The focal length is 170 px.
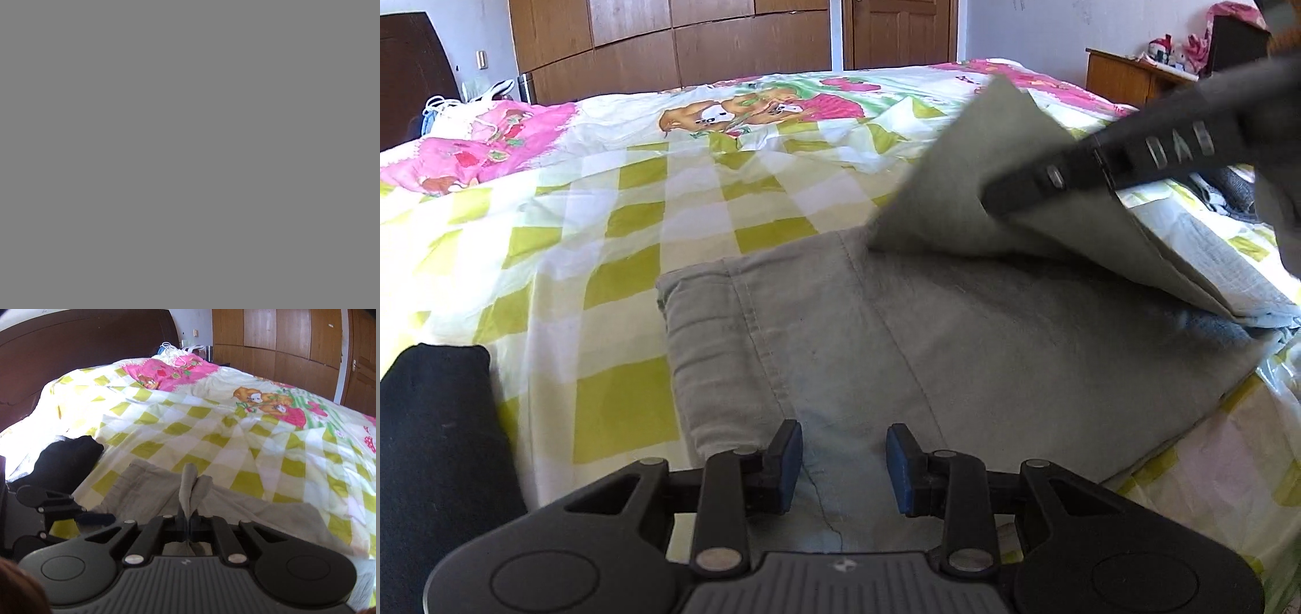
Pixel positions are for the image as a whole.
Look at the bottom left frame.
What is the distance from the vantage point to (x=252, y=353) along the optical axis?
1759 millimetres

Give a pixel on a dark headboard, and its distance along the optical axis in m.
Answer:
(70,356), 0.611 m

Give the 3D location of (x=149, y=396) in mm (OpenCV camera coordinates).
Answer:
(-125, -244, 573)

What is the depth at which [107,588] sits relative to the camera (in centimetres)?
3.8

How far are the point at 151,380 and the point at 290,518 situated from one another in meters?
0.78

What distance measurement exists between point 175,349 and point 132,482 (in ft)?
4.06

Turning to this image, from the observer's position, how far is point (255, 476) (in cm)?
29.1

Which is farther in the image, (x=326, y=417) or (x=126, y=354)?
(x=126, y=354)

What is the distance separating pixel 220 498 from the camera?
0.23 metres

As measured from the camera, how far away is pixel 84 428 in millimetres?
481

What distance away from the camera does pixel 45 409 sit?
0.49m

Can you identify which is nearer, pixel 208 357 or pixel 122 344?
pixel 122 344

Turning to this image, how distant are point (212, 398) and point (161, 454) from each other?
413 millimetres

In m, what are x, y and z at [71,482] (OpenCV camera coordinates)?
(-0.223, 0.032, 0.288)

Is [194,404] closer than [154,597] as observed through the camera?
No

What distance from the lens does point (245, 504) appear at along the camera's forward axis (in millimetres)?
227

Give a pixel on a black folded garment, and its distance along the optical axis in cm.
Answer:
[65,459], 31.4 cm

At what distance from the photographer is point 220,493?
246 millimetres

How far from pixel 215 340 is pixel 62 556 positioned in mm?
2570
